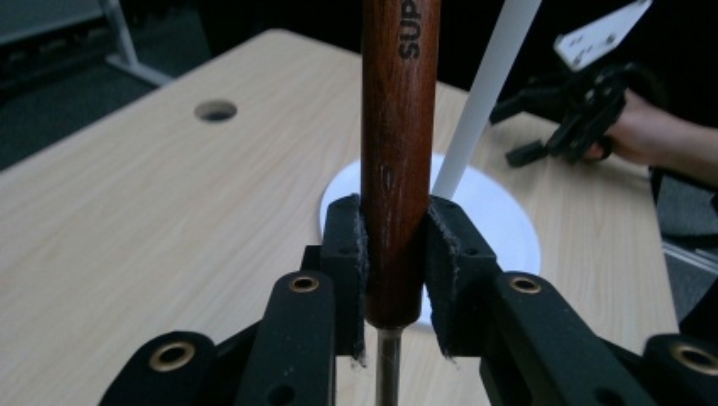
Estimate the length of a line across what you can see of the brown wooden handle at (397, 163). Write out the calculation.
Actual size ≈ 1.6 cm
Edge pixels: (363, 163), (429, 164)
Size in pixels = √((429 − 363)² + (164 − 163)²) = 66 px
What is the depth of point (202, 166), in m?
0.372
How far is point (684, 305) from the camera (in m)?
1.221
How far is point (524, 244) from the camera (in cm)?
35.3
